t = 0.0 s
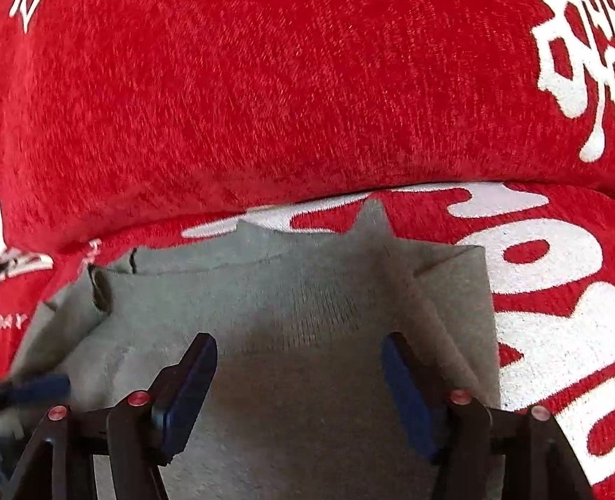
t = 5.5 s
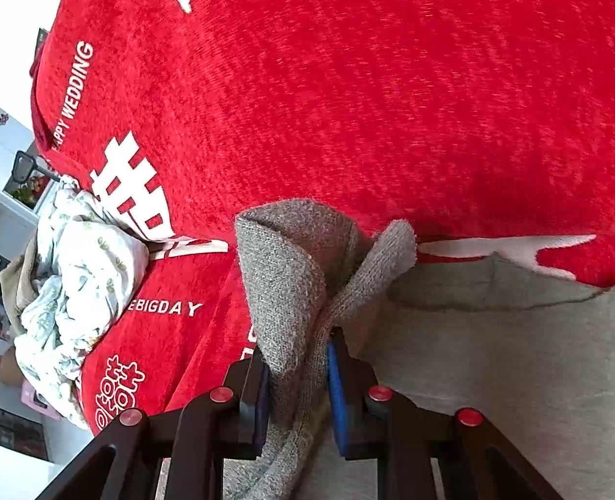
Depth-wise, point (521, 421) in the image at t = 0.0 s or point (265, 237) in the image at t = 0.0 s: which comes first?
point (521, 421) in the image at t = 0.0 s

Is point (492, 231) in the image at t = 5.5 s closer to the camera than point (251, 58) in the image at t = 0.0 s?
no

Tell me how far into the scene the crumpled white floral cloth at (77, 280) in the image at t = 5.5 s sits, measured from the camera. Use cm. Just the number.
55

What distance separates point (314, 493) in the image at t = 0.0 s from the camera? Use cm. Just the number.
9

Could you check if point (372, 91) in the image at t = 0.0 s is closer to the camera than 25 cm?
yes

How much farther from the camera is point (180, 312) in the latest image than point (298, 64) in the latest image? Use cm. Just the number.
29

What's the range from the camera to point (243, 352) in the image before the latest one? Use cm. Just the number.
16

